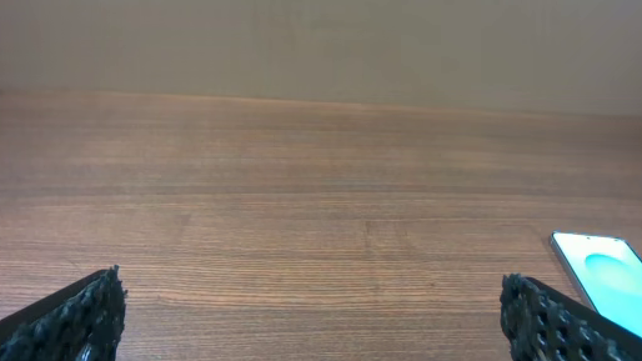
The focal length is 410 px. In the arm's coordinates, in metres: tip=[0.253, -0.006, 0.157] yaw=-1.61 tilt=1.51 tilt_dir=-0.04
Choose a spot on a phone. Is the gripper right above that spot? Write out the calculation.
Phone: at (622, 289)
Going straight down, the gripper lands: below the picture
Error right in the picture ≈ 0.258 m
Error up in the picture ≈ 0.164 m
Picture right, in the arm's axes = (cos(yaw), sin(yaw)) = (cos(-1.61), sin(-1.61)) = (-0.039, -0.999)
Picture up, in the arm's axes = (-sin(yaw), cos(yaw)) = (0.999, -0.039)
Move = error right × picture right + error up × picture up = 0.258 × (-0.039, -0.999) + 0.164 × (0.999, -0.039) = (0.154, -0.264) m
Target = tip + move = (0.253, -0.006) + (0.154, -0.264) = (0.407, -0.270) m
Length of the move = √(0.154² + (-0.264)²) = 0.306 m
Lined up (within 0.02 m)? 0.306 ≥ 0.02, so no
